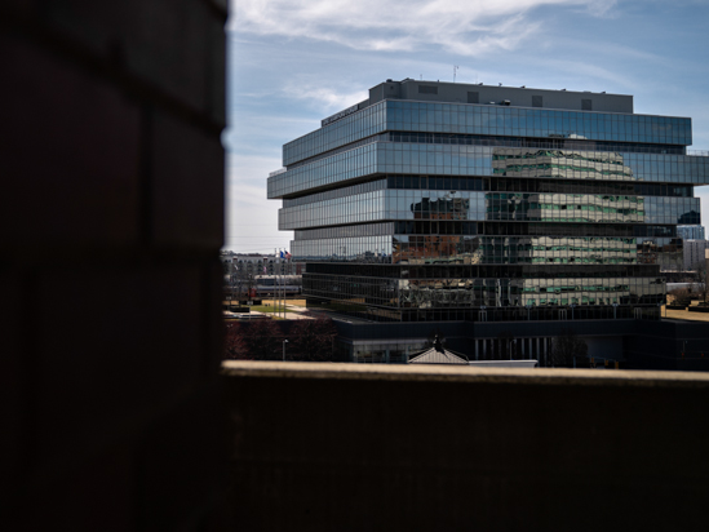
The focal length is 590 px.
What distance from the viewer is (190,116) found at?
184 cm

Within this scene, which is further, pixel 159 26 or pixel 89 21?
pixel 159 26

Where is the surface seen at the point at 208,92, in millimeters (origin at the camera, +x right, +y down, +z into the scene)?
(-493, -587, 1959)

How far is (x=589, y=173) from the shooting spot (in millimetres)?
63756

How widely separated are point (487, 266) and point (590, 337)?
1258 cm

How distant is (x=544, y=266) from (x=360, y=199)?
19.2 meters

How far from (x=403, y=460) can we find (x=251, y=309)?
6605 cm

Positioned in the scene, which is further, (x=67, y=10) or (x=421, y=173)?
(x=421, y=173)

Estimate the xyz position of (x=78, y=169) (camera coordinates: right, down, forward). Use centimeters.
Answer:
(-61, -21, 126)

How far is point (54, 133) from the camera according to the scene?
117 centimetres

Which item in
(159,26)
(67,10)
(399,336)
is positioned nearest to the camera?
(67,10)

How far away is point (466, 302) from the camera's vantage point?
56611mm

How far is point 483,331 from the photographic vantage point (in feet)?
181

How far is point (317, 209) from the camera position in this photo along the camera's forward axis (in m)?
71.1

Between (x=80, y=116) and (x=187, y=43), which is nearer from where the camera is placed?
(x=80, y=116)

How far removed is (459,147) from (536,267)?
13978mm

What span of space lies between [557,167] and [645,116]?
44.5ft

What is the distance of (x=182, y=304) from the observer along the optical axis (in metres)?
1.83

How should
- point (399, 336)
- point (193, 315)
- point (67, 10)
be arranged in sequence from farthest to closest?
point (399, 336) > point (193, 315) > point (67, 10)

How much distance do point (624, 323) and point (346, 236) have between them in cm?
2901

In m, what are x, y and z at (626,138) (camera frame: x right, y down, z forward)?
(29.23, -13.73, 66.76)

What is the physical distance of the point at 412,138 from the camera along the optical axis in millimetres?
59626

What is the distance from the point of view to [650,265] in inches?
2557
